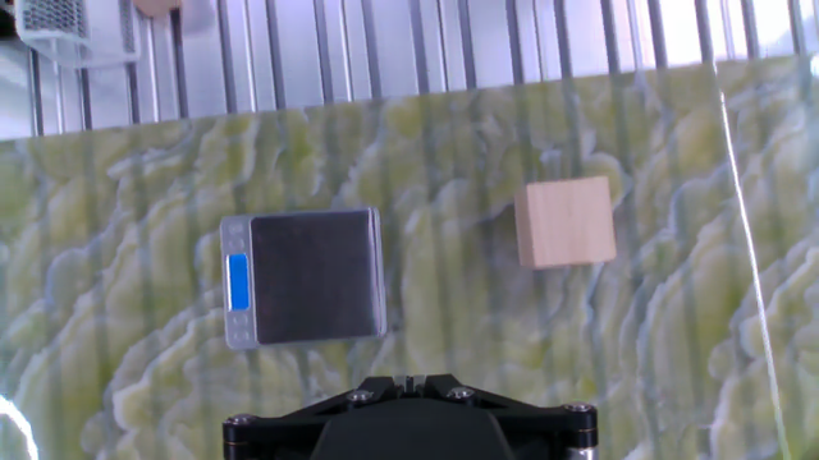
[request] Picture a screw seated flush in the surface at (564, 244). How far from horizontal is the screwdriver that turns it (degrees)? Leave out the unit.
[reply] 87
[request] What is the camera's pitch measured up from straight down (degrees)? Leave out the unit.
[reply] 5
